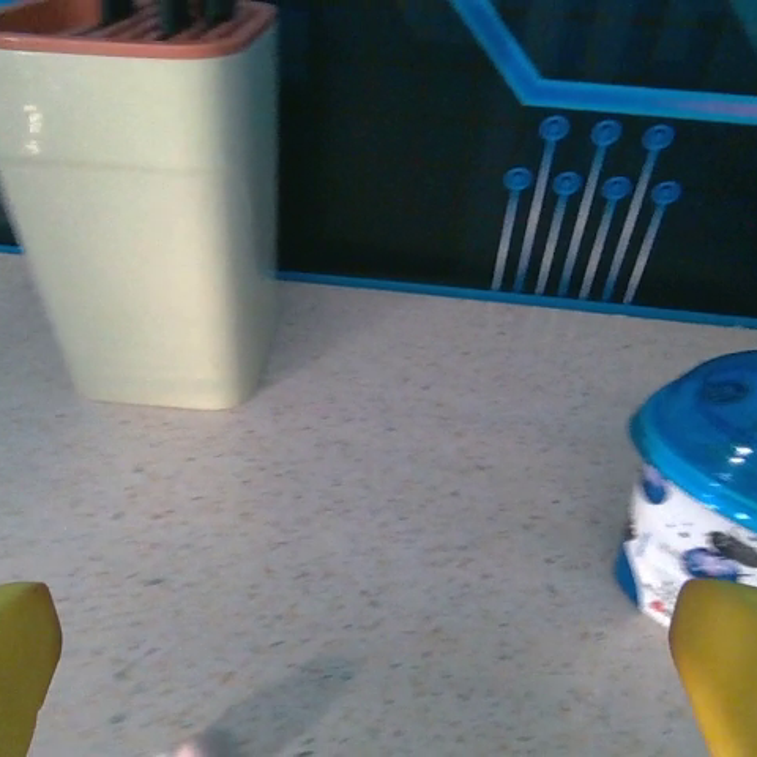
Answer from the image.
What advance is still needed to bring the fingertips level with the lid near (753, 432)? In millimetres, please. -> 127
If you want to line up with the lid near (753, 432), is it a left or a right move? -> right
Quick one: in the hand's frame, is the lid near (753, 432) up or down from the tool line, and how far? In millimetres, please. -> down 44
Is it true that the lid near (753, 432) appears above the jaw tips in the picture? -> yes
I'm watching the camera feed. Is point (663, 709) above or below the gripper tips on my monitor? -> below
